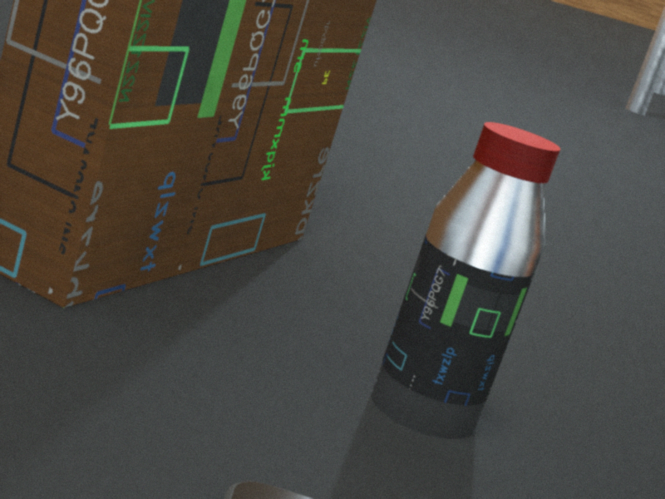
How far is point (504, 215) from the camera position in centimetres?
44.0

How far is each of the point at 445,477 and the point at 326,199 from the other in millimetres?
332

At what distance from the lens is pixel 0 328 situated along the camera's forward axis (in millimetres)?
438

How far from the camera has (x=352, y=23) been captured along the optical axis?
0.595 metres

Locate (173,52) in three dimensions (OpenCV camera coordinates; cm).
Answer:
(-6.2, -7.6, 46.5)

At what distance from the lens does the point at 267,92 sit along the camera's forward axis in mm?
546

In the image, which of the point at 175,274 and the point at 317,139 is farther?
the point at 317,139

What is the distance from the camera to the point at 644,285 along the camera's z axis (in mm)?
779

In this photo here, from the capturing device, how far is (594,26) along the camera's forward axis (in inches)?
126.34

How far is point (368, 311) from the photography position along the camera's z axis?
574mm

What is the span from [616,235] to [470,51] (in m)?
0.903

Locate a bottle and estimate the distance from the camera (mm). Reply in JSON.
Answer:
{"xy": [468, 287], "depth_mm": 445}

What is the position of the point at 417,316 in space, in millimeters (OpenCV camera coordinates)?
(32, 26, 457)

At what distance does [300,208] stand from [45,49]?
0.204 meters

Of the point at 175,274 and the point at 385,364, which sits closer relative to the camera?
the point at 385,364

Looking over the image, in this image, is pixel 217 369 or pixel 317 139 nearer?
pixel 217 369

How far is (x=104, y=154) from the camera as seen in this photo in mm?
452

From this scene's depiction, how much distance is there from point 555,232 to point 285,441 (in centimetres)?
46.2
